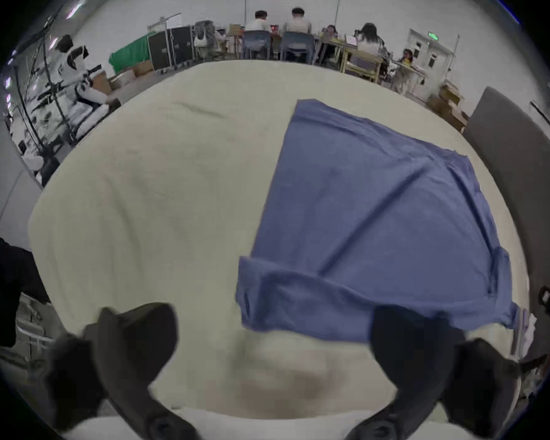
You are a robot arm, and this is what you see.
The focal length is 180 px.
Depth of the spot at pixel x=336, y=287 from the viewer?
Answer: It's roughly 17.0 centimeters from the lens.
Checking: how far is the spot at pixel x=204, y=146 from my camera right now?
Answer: Approximately 28.6 centimeters.
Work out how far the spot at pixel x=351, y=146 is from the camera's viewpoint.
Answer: 30.9 centimeters or so.
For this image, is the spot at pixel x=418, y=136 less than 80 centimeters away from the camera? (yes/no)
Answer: Yes
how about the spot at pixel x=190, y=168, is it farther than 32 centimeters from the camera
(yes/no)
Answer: No
